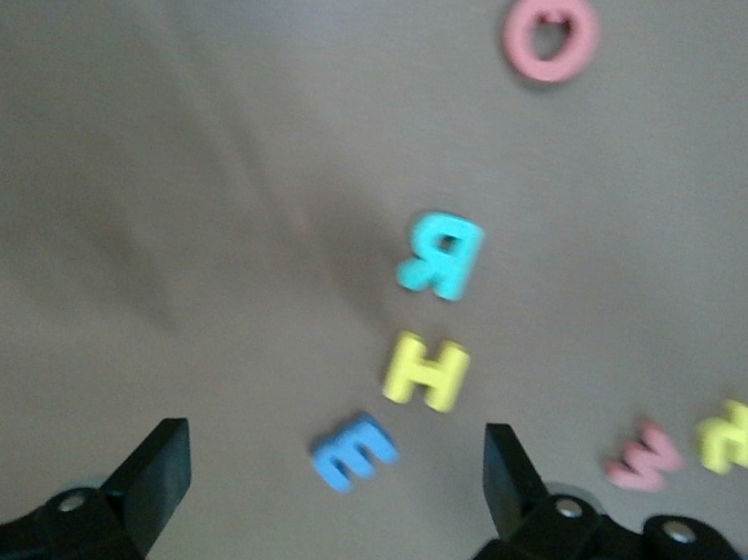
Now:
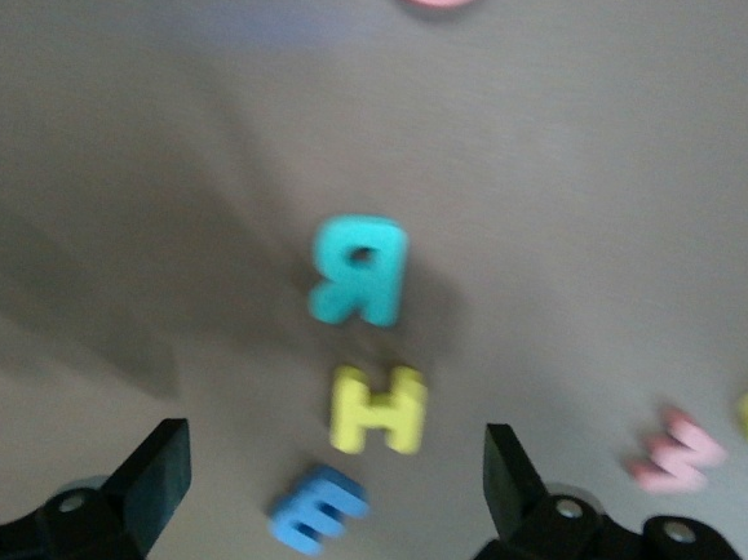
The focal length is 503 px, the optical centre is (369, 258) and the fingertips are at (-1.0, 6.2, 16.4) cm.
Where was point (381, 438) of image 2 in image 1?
[423, 395]
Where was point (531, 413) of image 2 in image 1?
[539, 401]
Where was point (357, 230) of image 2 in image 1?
[449, 223]
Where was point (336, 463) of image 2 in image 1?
[380, 412]
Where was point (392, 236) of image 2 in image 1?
[474, 234]
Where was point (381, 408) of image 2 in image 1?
[430, 368]
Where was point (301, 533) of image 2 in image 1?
[337, 469]
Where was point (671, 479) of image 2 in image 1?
[639, 478]
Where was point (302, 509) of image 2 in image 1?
[344, 446]
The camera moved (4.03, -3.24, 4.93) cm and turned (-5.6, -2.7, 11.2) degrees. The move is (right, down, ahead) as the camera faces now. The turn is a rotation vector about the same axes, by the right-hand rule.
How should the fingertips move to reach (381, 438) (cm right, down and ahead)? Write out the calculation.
Same point in image 1: (423, 395)
Lens distortion: small
With the camera's turn undone = (423, 395) rotated by (5.6, 2.7, -11.2) degrees = (466, 329)
Disparity in y = 329 − 438 = -109 px
Pixels from centre = 329 − 258 = 71 px
Depth = (focal length × move down − pixels from centre × move ahead) / disparity = (503 × (-3.24) − 71 × 4.93) / (-109) = (-1629.72 − 350.03) / (-109) = -1979.75 / (-109) = 18.2 cm
Right of the camera = (x − centre x) × depth / focal length = (381 − 369) × 18.2 / 503 = 0.4 cm
Down from the camera = (y − centre y) × depth / focal length = (438 − 258) × 18.2 / 503 = 6.5 cm
From the fingertips = (right, down, depth) − fingertips = (0.4, 6.5, 18.2) − (-1.0, 6.2, 16.4) = (1.4, 0.3, 1.8) cm
Between the fingers? no
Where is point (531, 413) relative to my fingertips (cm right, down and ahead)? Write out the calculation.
Same point in image 1: (539, 401)
Lens distortion: small
With the camera's turn undone = (539, 401) rotated by (5.6, 2.7, -11.2) degrees = (582, 314)
Disparity in y = 314 − 413 = -99 px
Pixels from centre = 314 − 258 = 56 px
Depth = (focal length × move down − pixels from centre × move ahead) / disparity = (503 × (-3.24) − 56 × 4.93) / (-99) = (-1629.72 − 276.08) / (-99) = -1905.8 / (-99) = 19.3 cm
Right of the camera = (x − centre x) × depth / focal length = (531 − 369) × 19.3 / 503 = 6.2 cm
Down from the camera = (y − centre y) × depth / focal length = (413 − 258) × 19.3 / 503 = 5.9 cm
From the fingertips = (right, down, depth) − fingertips = (6.2, 5.9, 19.3) − (-1.0, 6.2, 16.4) = (7.2, -0.3, 2.9) cm
Between the fingers? no
